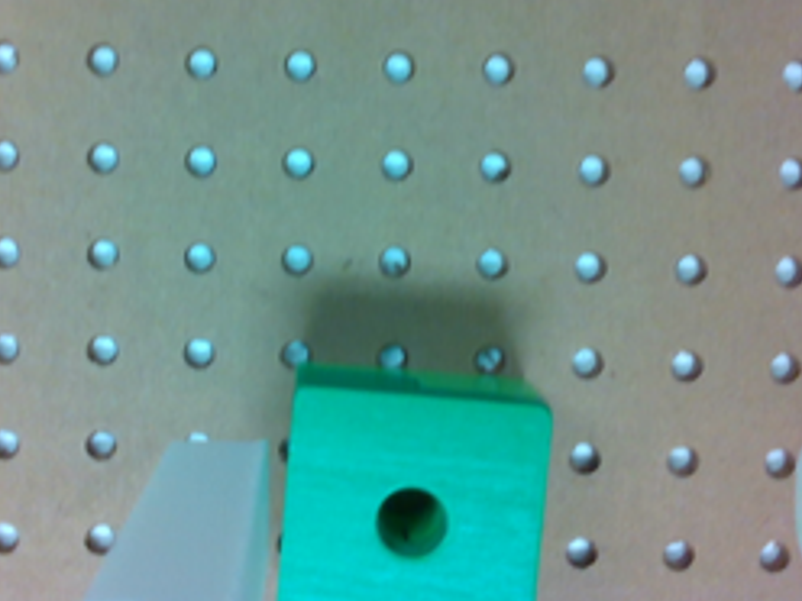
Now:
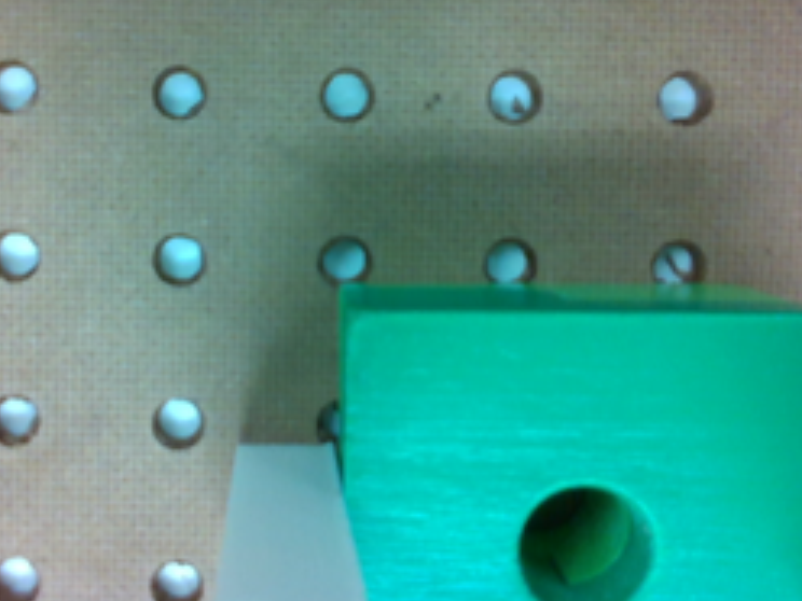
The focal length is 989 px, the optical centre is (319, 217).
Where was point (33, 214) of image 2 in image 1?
[114, 328]
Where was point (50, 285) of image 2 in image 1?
[124, 368]
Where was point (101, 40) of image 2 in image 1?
[155, 228]
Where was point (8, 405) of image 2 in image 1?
[98, 436]
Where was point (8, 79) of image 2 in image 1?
[100, 249]
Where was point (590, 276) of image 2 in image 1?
[438, 365]
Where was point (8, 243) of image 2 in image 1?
[99, 343]
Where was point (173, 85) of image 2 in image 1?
[195, 252]
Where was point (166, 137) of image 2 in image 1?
[192, 283]
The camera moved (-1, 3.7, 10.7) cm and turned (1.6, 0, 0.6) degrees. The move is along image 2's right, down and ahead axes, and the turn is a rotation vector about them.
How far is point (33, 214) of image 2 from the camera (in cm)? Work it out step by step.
Match in image 1: (114, 328)
Lens distortion: small
With the camera's turn undone = (114, 328) rotated by (-1.6, 0, -0.6) degrees = (115, 358)
Parallax in y = 358 - 214 = 144 px
Pixels from centre = 358 - 217 = 141 px
Depth = (focal length · move down - pixels from centre · move ahead) / parallax = (989 · 3.7 - 141 · 10.7) / 144 = (3659.3 - 1508.7) / 144 = 2150.6 / 144 = 14.9 cm
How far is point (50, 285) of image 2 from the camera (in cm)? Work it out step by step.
Match in image 1: (124, 368)
Lens distortion: small
With the camera's turn undone = (124, 368) rotated by (-1.6, 0, -0.6) degrees = (125, 398)
Parallax in y = 398 - 285 = 113 px
Pixels from centre = 398 - 217 = 181 px
Depth = (focal length · move down - pixels from centre · move ahead) / parallax = (989 · 3.7 - 181 · 10.7) / 113 = (3659.3 - 1936.7) / 113 = 1722.6 / 113 = 15.2 cm
